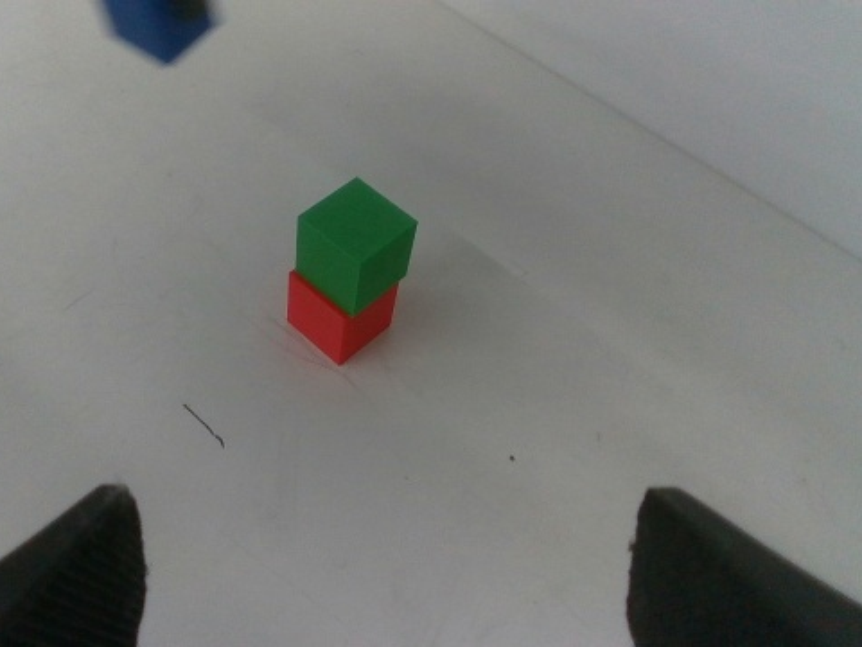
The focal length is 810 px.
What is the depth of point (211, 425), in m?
0.485
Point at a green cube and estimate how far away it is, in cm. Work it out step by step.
Position in the image: (354, 230)
Endpoints: (311, 209), (398, 281)
Apparent span = sqrt((398 - 311)**2 + (281 - 209)**2) = 113 px
Real span ~ 6.8 cm
Depth = focal length * real span / apparent span = 810 * 6.8 / 113 = 48.7 cm
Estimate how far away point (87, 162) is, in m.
0.608
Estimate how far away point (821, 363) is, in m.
0.558
